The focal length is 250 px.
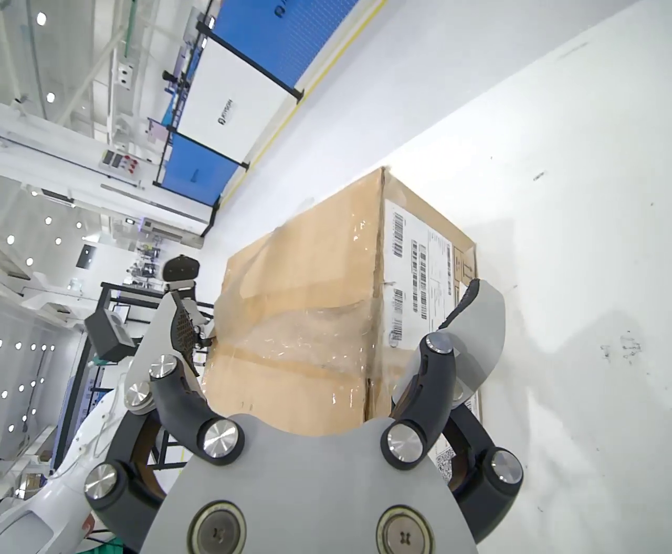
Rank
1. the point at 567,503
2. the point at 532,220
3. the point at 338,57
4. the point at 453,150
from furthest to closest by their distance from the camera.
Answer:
1. the point at 338,57
2. the point at 453,150
3. the point at 532,220
4. the point at 567,503

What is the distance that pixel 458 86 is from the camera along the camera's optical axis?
1161 millimetres

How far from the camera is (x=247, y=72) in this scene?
2.60m

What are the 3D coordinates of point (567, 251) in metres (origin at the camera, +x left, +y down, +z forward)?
(-0.220, -0.018, 0.205)

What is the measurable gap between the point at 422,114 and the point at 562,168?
1366 millimetres

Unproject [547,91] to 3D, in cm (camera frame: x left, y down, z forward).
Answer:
(-24.9, -19.4, 24.3)

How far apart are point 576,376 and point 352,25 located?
308.4 centimetres

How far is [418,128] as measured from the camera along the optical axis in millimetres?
1319

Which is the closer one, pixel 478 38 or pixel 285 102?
pixel 478 38

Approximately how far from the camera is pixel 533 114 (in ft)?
0.82

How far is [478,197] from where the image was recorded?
0.935 ft

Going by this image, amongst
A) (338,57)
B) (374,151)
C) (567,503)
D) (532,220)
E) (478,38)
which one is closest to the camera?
(567,503)

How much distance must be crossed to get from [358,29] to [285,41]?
691mm

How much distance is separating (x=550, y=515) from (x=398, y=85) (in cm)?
197.5

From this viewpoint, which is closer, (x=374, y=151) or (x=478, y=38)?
(x=478, y=38)

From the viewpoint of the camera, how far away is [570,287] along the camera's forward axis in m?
0.20

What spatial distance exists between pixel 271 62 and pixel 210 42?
1.920ft

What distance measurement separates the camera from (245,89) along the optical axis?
2758mm

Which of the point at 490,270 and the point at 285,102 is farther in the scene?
the point at 285,102

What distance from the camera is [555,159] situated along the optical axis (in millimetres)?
227

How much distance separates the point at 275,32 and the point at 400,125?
1811mm

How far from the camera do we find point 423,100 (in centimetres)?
133.7

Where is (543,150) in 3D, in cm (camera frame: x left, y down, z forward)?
(-23.1, -12.3, 23.7)
